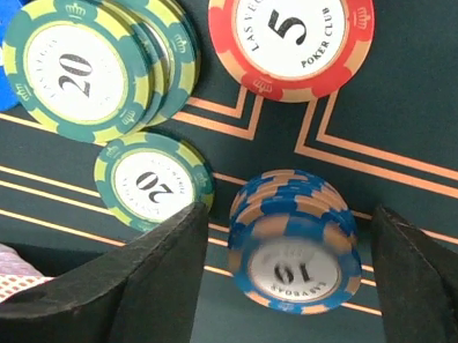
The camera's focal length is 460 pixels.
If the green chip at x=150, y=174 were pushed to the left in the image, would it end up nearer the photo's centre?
No.
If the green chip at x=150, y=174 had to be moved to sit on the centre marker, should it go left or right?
Right.
